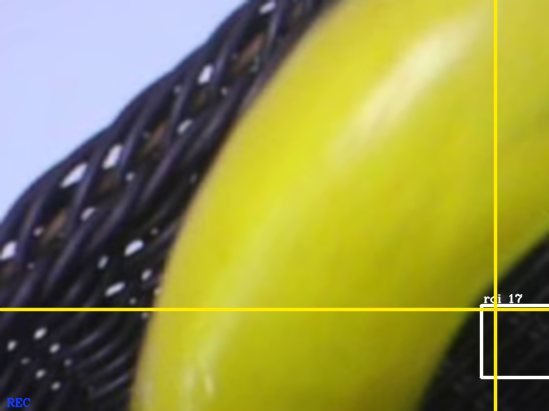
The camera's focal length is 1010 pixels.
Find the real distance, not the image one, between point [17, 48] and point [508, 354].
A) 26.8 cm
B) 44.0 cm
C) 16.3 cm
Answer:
C) 16.3 cm
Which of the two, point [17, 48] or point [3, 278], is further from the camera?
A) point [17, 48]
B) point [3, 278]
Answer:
A) point [17, 48]
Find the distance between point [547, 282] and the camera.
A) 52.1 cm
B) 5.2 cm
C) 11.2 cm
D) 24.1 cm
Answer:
D) 24.1 cm
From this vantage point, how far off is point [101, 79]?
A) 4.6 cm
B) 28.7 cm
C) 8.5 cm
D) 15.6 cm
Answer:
B) 28.7 cm
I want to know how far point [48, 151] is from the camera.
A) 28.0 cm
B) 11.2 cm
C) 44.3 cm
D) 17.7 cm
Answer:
A) 28.0 cm
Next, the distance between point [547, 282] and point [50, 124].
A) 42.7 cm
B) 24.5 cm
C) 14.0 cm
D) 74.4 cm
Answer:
C) 14.0 cm
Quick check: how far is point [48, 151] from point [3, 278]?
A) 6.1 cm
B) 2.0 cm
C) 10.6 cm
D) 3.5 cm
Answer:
C) 10.6 cm
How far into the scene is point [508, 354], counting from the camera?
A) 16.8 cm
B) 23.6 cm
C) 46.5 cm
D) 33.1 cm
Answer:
B) 23.6 cm
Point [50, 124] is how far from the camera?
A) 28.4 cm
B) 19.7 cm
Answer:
A) 28.4 cm
